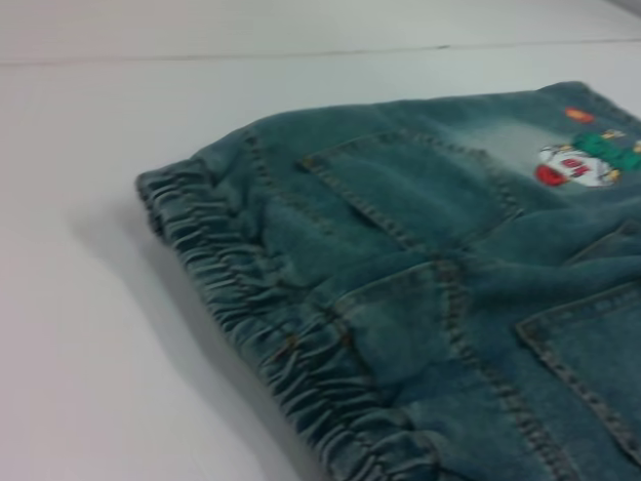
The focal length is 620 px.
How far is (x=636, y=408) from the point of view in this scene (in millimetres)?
303

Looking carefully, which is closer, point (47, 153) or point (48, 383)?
point (48, 383)

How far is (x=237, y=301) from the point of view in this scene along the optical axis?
30.6cm

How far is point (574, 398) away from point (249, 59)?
0.39m

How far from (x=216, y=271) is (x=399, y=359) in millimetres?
101

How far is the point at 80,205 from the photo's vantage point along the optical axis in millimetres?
349

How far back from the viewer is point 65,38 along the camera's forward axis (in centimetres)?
50.1

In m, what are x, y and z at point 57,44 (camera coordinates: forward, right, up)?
(0.491, -0.205, 0.153)

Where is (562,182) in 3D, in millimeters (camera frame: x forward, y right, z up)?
(490, 187, 45)

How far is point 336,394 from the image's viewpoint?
275mm

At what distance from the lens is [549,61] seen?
71.5 centimetres

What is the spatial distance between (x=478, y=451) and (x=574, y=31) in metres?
0.72

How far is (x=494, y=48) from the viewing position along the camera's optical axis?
71.1cm

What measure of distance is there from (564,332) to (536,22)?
2.035ft

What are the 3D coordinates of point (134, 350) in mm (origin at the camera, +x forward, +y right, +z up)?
(284, -84, -50)

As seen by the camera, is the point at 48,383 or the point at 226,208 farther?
the point at 226,208

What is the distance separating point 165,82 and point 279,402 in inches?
11.92

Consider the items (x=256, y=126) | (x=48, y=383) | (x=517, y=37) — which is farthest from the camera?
(x=517, y=37)

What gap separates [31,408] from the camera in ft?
0.82

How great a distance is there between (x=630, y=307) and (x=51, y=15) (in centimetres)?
49.1

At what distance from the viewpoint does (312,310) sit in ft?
1.01

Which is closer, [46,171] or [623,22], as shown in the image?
[46,171]

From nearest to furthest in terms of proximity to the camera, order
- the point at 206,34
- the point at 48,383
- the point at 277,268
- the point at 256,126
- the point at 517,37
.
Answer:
1. the point at 48,383
2. the point at 277,268
3. the point at 256,126
4. the point at 206,34
5. the point at 517,37
